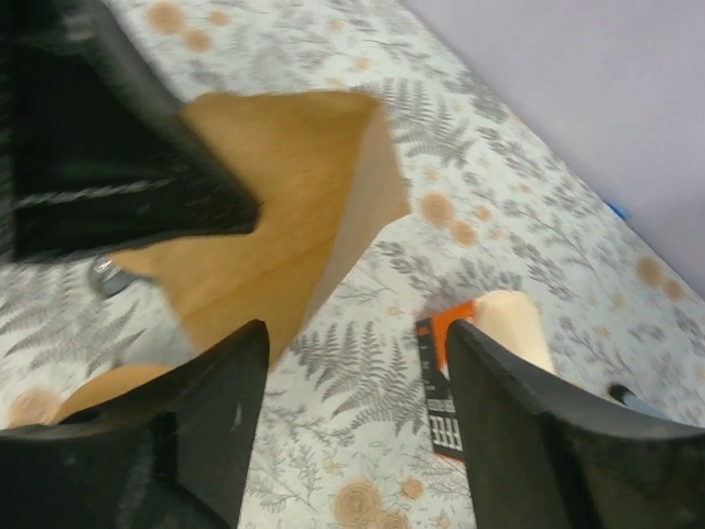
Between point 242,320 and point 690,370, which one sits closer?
point 242,320

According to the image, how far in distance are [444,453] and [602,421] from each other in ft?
1.333

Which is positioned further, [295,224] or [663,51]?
[663,51]

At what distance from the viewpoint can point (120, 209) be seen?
14.5cm

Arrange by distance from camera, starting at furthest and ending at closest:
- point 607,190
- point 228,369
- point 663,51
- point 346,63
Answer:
1. point 607,190
2. point 346,63
3. point 663,51
4. point 228,369

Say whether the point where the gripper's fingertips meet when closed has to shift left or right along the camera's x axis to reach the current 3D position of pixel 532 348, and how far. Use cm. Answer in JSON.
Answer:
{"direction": "right", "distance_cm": 14.4}

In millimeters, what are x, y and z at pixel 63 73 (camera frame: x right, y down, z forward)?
(-66, -43, 109)

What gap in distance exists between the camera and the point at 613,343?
0.552 metres

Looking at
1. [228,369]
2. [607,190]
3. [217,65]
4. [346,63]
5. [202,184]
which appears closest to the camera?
[228,369]

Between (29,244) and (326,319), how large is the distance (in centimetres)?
35.6

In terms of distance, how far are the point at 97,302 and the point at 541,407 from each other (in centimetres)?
43.9

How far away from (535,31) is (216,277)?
1.607ft

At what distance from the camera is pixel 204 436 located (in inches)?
3.54

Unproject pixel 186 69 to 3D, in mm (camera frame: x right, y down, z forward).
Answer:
(-175, -205, 505)

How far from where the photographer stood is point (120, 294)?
43.6cm

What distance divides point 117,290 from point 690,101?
0.575 m

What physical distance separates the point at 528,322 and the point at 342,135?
0.286 metres

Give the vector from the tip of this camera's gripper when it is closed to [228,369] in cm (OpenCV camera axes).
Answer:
(-2.9, 0.3, -4.3)

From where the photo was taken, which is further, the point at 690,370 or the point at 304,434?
the point at 690,370

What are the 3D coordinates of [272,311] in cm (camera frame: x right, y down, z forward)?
(-2.8, 1.6, 16.5)

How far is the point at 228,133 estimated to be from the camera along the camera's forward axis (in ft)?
0.487

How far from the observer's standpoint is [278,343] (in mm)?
162

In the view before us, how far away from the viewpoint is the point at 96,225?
14.5cm

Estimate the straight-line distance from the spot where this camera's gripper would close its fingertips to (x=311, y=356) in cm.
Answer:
32.5

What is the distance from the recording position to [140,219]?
0.152 metres

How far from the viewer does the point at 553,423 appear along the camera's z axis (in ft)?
0.227

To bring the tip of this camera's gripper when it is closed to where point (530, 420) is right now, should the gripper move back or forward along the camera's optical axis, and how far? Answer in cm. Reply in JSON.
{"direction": "back", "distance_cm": 7.4}
